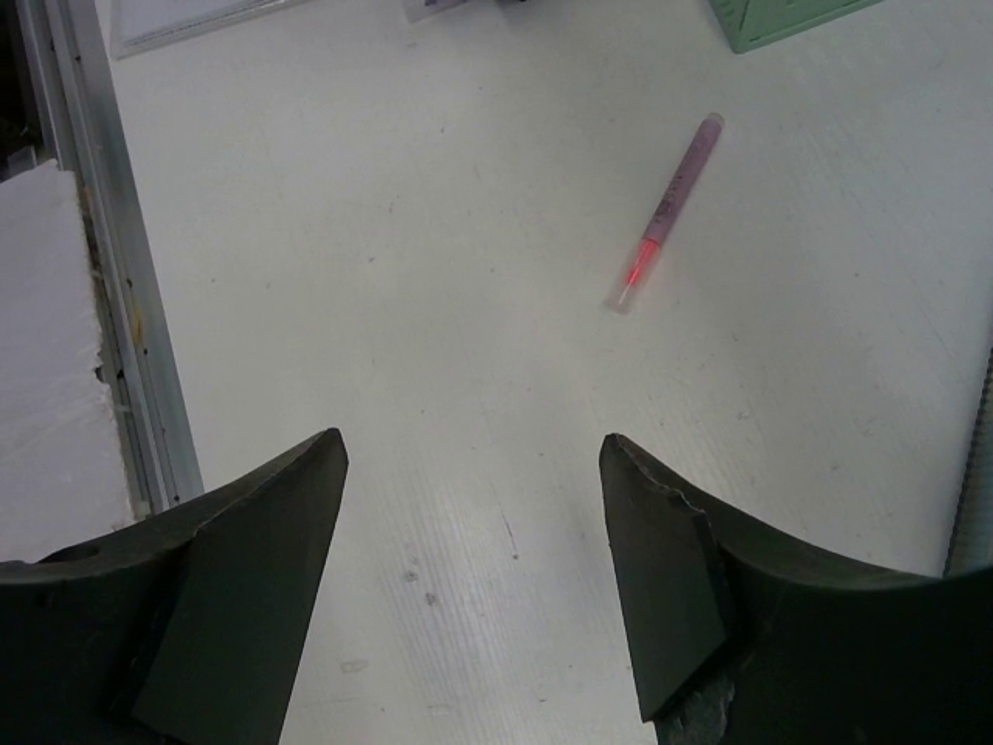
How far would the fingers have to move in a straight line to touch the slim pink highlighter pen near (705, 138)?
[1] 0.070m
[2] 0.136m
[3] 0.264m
[3]
